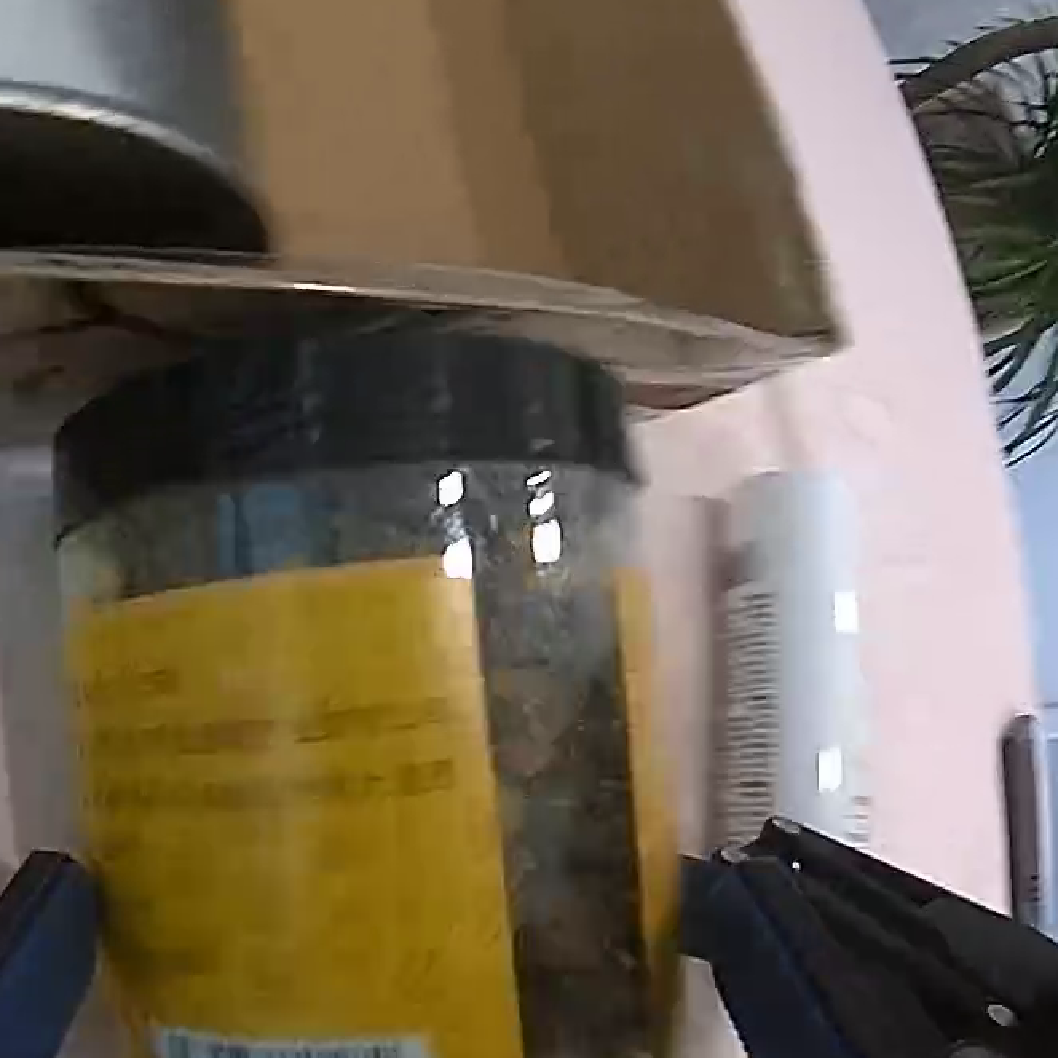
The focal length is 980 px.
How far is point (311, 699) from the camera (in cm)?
9.9
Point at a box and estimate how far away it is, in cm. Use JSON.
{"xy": [557, 23], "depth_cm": 26.3}
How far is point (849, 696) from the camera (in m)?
0.303
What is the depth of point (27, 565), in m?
0.156
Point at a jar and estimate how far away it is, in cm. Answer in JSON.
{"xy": [350, 773], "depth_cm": 9.8}
